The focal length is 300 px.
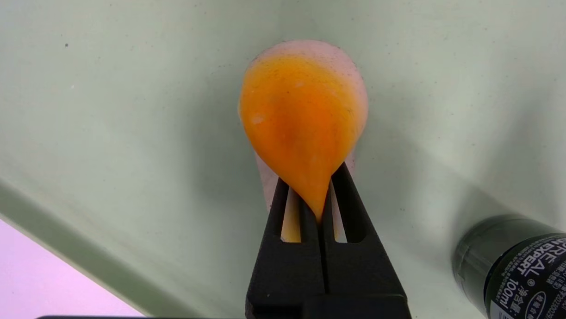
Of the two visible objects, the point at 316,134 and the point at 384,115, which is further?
the point at 384,115

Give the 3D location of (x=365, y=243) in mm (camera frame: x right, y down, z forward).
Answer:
(21, 21, 76)

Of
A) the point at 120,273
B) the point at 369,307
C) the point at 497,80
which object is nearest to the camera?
the point at 369,307

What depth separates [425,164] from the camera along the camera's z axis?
13.6cm

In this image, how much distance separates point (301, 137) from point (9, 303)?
0.634 feet

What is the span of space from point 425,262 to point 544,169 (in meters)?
0.07

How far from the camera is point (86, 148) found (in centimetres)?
14.7

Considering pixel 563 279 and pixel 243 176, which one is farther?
pixel 243 176

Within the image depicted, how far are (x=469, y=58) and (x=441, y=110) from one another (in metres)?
0.03

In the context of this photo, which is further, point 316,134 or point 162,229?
point 162,229

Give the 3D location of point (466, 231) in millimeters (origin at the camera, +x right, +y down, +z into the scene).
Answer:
(86, 33, 139)

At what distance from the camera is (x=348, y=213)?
88 millimetres

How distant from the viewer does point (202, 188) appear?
14.5 centimetres

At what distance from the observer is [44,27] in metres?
0.14

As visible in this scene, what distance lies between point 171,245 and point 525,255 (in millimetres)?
151

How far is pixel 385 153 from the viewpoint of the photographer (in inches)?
5.39

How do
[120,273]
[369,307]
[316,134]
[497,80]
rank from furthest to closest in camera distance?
[120,273] → [497,80] → [316,134] → [369,307]

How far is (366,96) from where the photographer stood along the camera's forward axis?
5.15 inches

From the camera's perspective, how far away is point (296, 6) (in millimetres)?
132

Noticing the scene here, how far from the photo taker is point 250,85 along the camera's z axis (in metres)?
0.10

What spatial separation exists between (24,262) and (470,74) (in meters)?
0.24

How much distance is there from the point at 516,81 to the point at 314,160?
10.5 cm

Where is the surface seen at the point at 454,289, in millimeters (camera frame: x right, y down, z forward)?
(82, 62, 143)
